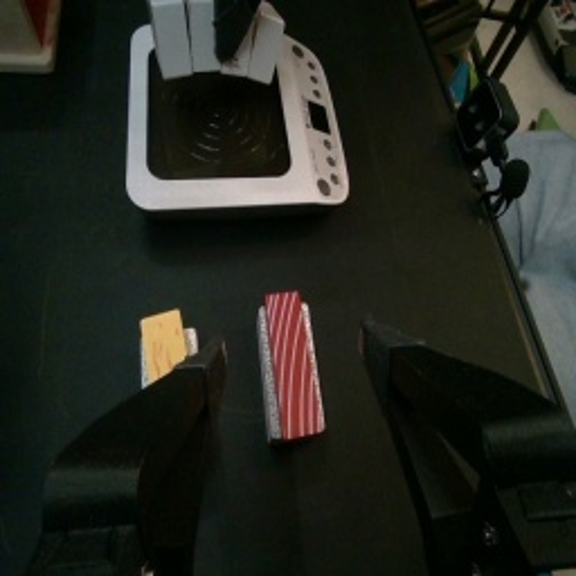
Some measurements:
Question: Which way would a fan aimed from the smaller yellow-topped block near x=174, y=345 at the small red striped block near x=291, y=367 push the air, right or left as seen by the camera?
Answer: right

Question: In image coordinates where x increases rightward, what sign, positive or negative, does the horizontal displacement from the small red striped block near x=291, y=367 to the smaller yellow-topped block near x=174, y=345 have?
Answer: negative

